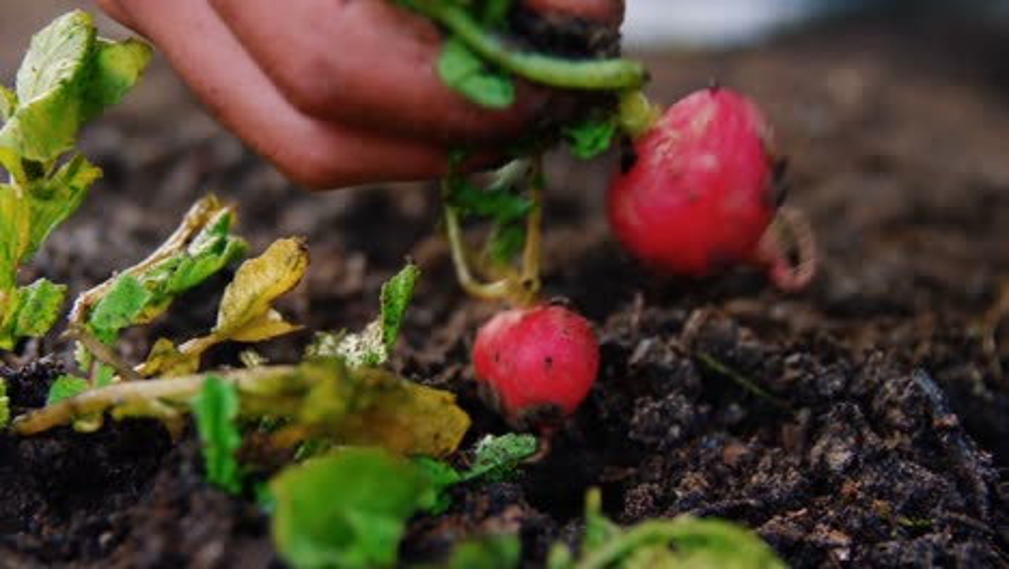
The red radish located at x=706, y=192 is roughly four centimetres across.
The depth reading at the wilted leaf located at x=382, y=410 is thirty-five centimetres.
